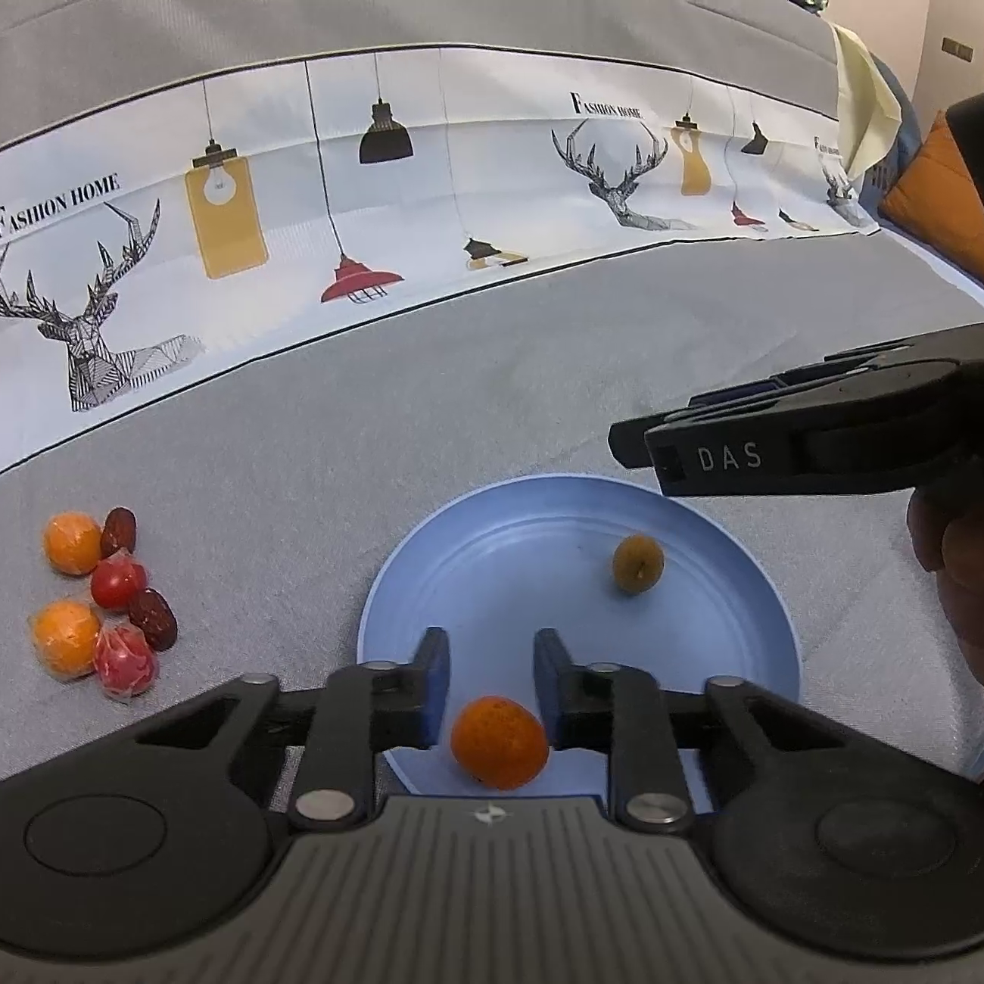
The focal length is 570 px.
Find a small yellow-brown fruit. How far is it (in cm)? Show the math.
Position in the image: (638, 561)
Edge pixels: (638, 534), (638, 594)
Size in the image = 594 - 534 = 60 px
Real size ≈ 3.0 cm
Depth = focal length · real size / size in the image = 570 · 3.0 / 60 = 28.5 cm
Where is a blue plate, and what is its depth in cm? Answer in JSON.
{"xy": [737, 644], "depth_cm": 25.3}
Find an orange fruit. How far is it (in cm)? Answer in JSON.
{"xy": [499, 742], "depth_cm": 19.2}
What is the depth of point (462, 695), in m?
0.234
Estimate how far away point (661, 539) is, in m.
0.289
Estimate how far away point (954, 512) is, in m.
0.110
